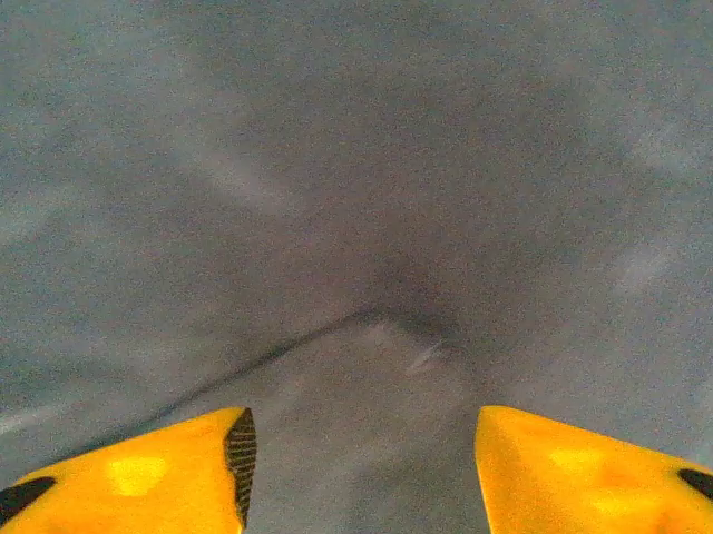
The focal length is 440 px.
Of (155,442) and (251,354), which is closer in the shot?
(155,442)

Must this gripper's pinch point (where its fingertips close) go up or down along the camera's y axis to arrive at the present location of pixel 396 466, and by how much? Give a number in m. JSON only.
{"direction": "down", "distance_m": 0.021}

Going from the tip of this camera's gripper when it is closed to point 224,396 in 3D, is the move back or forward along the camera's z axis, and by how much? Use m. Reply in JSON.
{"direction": "forward", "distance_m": 0.020}

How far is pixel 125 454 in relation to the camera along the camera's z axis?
0.07 meters

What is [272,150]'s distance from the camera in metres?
0.09

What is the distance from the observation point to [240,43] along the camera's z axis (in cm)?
8.8

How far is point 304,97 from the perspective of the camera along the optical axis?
0.298ft

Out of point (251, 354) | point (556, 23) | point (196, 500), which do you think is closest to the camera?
point (196, 500)

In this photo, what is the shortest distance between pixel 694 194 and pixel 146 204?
0.405ft

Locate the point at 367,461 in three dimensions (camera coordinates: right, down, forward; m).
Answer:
(0.003, 0.054, 0.120)

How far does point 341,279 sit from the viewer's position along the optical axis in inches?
4.07

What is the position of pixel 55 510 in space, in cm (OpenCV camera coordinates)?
(-4.0, 3.3, 5.8)

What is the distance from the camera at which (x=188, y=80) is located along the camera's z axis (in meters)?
0.09

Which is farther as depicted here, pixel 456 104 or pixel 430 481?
pixel 430 481

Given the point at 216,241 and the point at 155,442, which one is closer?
the point at 155,442

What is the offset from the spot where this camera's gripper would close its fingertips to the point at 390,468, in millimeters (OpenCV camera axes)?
(8, 21, 27)

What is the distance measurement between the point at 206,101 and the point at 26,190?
46 millimetres

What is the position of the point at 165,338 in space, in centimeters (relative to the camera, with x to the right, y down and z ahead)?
(-4.8, 1.8, 10.8)

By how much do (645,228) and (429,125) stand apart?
5.6cm

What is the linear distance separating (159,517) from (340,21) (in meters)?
0.09

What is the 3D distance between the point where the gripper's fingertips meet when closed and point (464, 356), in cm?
3.3

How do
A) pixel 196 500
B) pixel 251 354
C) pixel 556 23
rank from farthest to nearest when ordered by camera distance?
pixel 251 354 > pixel 556 23 > pixel 196 500

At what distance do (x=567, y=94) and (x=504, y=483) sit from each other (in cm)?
7.8

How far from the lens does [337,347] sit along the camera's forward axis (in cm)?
10.9

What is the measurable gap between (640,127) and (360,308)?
73mm

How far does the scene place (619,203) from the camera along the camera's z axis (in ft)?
0.32

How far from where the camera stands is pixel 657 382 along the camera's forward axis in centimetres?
11.3
